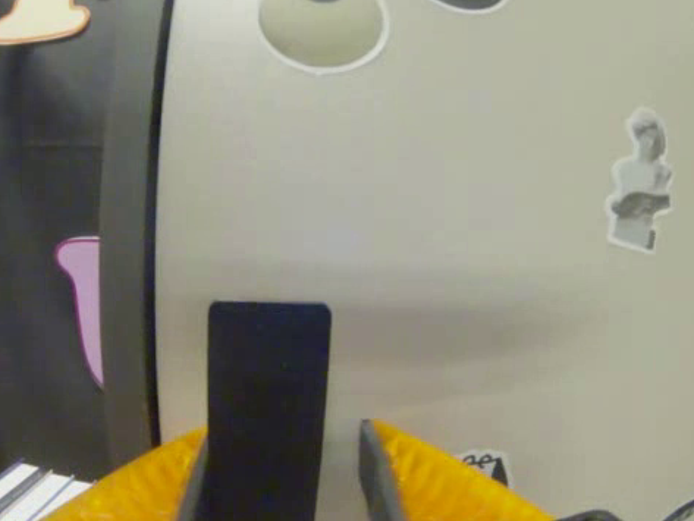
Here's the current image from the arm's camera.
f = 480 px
Which one is farther, camera-wise: the point at <172, 394> or the small bust sticker at <640, 182>?
[A] the point at <172, 394>
[B] the small bust sticker at <640, 182>
B
Which object has the greater depth, the point at <583, 330> or the point at <125, 72>?
[A] the point at <583, 330>
[B] the point at <125, 72>
A
Give the depth of the tall black handle at <267, 454> relative to the camera.
[A] 0.124 m
[B] 0.017 m
[C] 0.033 m
[D] 0.064 m
A
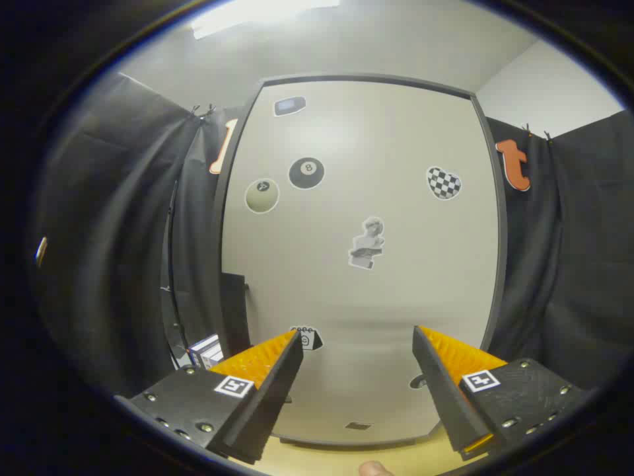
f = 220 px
Which one is farther, camera-wise: the dark edge strip at <233, 311> or the point at <210, 199>?
[A] the dark edge strip at <233, 311>
[B] the point at <210, 199>
B
Give the depth of the closed cabinet door at <359, 264> relative to the camera.
[A] 0.447 m
[B] 0.223 m
B
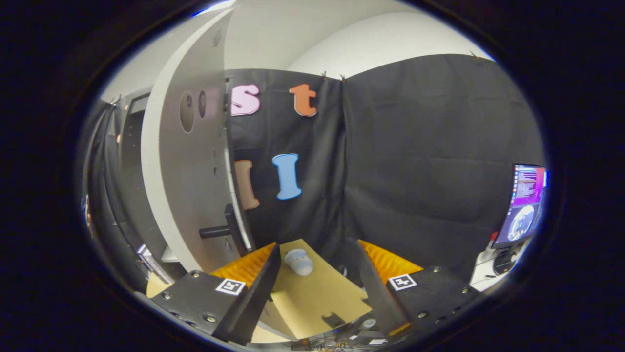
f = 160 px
Which one is farther, camera-wise: the point at <301, 226> or the tan table at <317, 298>?
[A] the point at <301, 226>
[B] the tan table at <317, 298>
A
Give the depth of the point at <374, 191> relative to the camera.
[A] 0.884 m
[B] 1.736 m
A
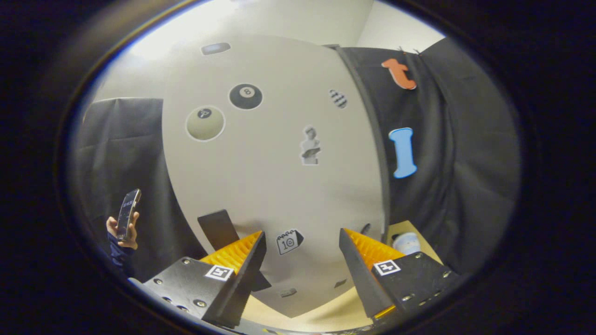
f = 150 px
Which one is farther, camera-wise: the point at <418, 217> or the point at <427, 152>?
[A] the point at <418, 217>
[B] the point at <427, 152>
A
Give the depth of the point at <416, 231> relative to the camera.
[A] 1.014 m
[B] 0.630 m
[C] 1.633 m
[D] 2.629 m
B
